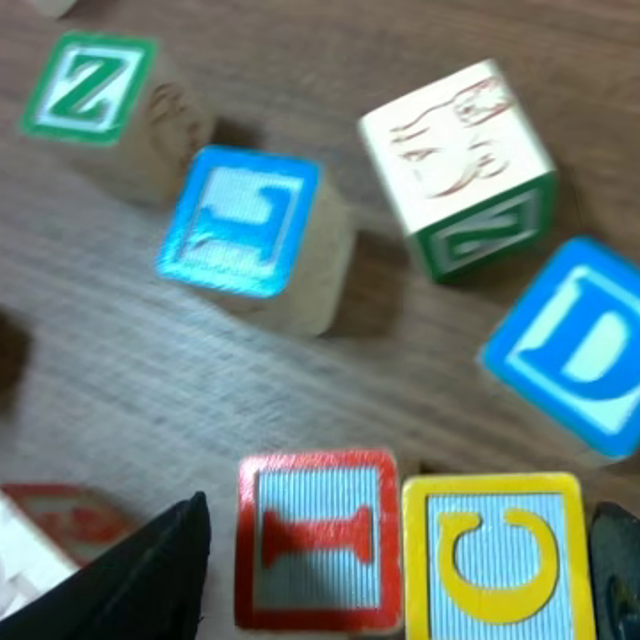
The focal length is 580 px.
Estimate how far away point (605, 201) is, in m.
0.14
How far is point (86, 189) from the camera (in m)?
0.17
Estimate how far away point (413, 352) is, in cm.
13.6
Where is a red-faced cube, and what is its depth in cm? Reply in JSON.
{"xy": [319, 580], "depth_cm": 9.2}
